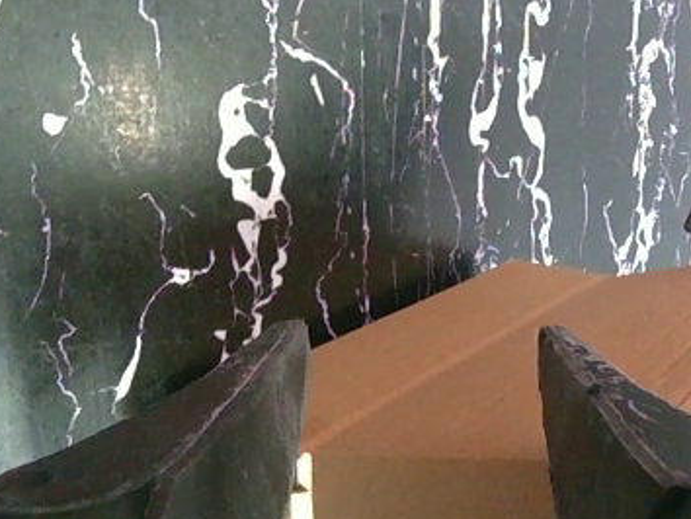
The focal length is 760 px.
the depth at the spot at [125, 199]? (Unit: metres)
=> about 0.216 metres
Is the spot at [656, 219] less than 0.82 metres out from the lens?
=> yep
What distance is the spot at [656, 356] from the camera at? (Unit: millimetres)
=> about 180 millimetres
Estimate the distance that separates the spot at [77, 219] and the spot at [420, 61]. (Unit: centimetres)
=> about 14.8 centimetres
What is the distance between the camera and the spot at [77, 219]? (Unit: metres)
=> about 0.207 metres
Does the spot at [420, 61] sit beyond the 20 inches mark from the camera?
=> nope
